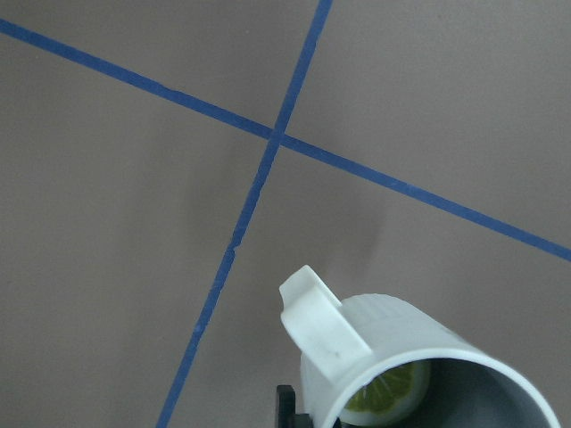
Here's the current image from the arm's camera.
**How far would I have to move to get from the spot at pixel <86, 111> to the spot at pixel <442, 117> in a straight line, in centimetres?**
29.2 centimetres.

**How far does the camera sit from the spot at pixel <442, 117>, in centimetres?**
34.9 centimetres.

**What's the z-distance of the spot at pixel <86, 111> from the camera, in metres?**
0.334 metres.

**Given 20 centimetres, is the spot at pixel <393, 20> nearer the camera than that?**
No.

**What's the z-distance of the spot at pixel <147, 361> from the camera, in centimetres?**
37.7 centimetres.

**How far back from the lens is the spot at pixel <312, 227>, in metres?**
0.361 metres.

